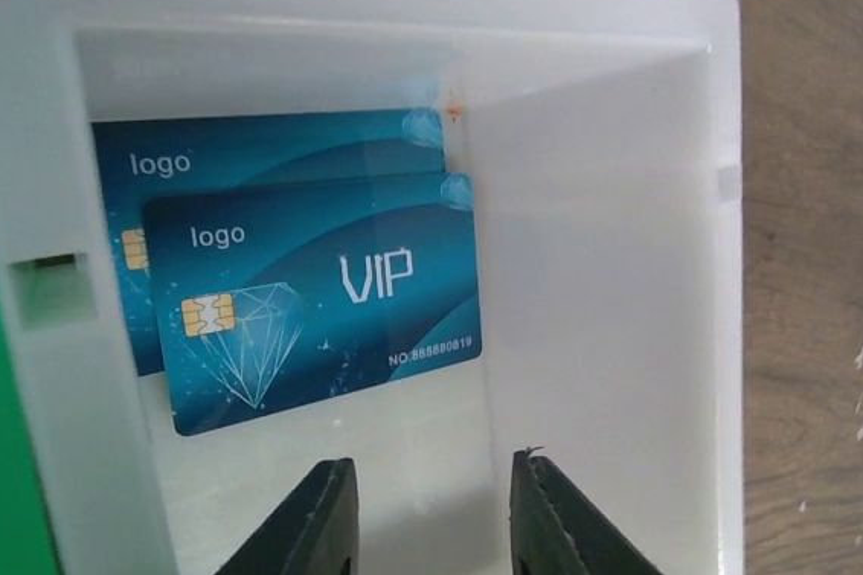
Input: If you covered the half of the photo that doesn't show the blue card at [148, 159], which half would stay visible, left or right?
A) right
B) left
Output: B
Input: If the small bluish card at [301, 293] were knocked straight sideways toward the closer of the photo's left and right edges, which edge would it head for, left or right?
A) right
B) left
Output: B
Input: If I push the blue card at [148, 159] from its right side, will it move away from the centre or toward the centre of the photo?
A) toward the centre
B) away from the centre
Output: B
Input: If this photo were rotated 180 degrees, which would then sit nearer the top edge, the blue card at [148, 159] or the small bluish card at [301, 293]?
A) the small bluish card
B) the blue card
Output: A
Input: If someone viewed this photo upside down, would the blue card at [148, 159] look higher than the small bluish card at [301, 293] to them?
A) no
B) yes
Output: A
